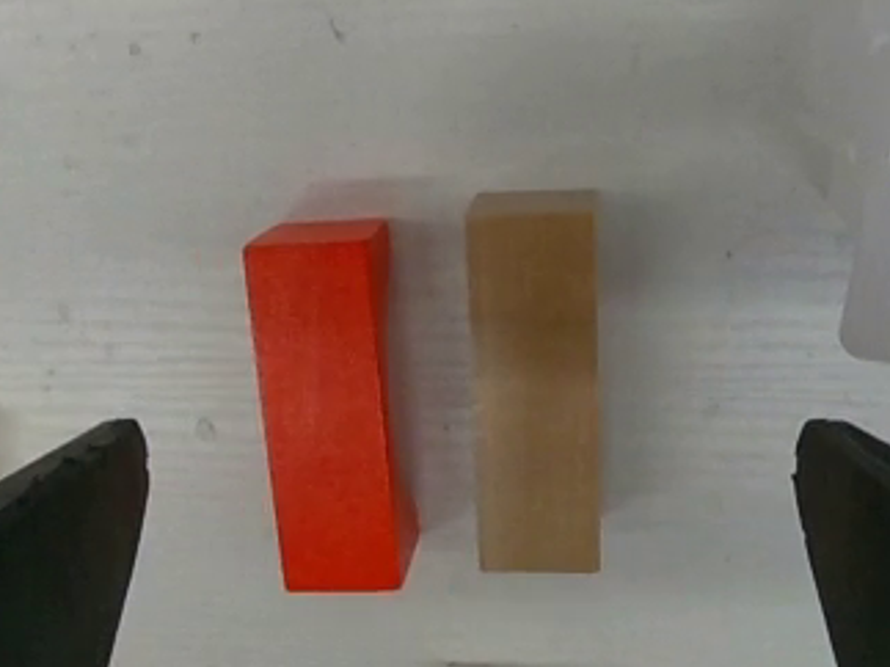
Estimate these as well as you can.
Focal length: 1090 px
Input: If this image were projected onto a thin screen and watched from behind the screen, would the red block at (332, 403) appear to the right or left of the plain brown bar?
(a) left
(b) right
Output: b
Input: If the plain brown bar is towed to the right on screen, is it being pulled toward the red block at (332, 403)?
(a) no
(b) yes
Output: a
